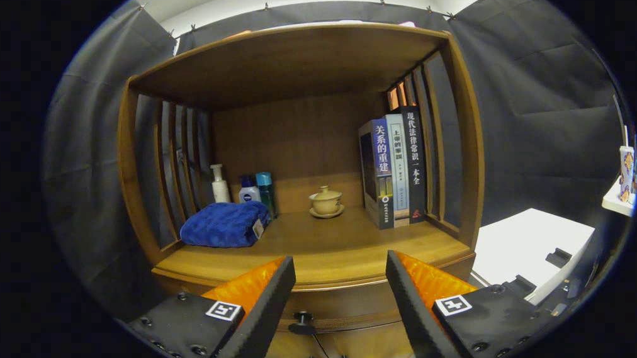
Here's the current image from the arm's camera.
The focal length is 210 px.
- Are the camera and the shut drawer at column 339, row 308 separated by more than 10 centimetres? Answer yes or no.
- Yes.
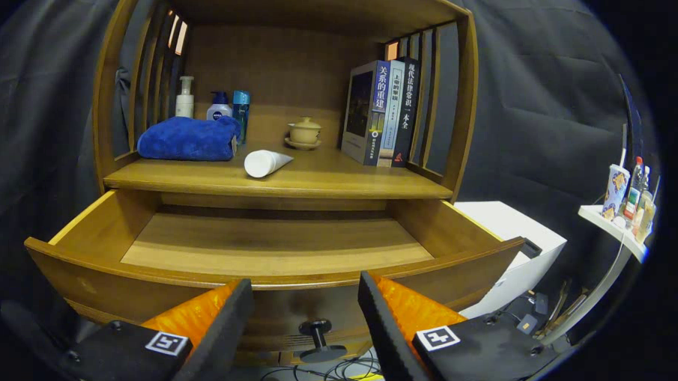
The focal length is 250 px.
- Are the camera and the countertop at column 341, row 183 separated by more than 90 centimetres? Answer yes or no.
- No.
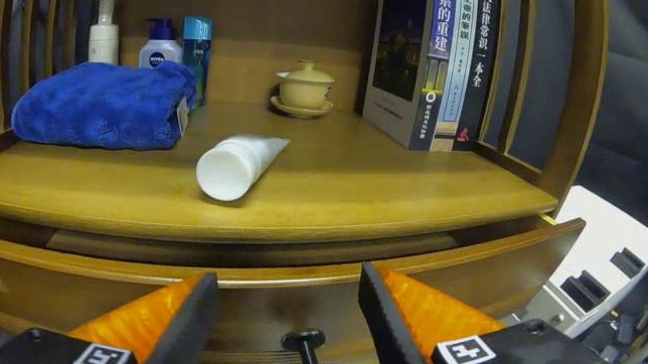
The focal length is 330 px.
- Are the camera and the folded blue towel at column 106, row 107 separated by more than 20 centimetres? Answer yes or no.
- Yes.
